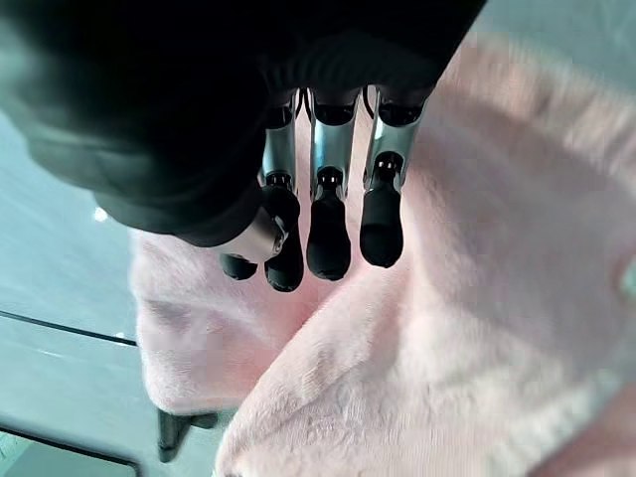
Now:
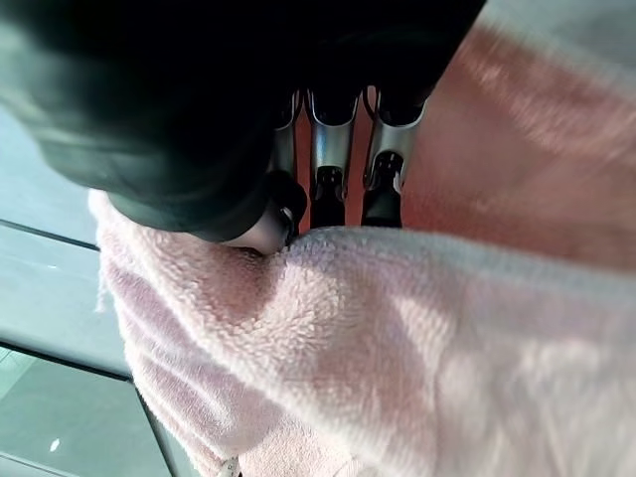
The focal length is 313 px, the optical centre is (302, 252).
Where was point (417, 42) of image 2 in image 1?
on the gripper
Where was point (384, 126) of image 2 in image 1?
on the gripper
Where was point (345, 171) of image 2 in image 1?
on the gripper
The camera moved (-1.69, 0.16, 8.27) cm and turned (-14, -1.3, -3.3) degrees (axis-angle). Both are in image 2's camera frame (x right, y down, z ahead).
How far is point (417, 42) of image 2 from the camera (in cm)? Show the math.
Same point in image 1: it moves with the camera, so can't triangulate
Depth: about 7.0 cm
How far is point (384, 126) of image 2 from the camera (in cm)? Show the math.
Same point in image 1: it moves with the camera, so can't triangulate
Depth: about 10.8 cm
